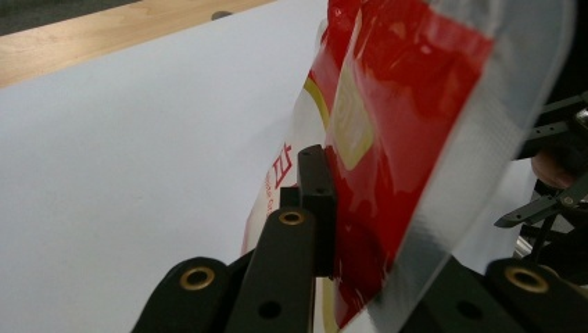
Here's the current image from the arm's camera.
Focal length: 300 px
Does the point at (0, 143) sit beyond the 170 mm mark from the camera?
Yes

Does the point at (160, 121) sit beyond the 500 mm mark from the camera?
No

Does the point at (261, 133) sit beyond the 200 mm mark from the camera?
Yes

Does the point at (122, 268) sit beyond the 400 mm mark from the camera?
No

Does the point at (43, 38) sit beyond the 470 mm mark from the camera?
No

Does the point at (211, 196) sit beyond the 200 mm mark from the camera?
Yes

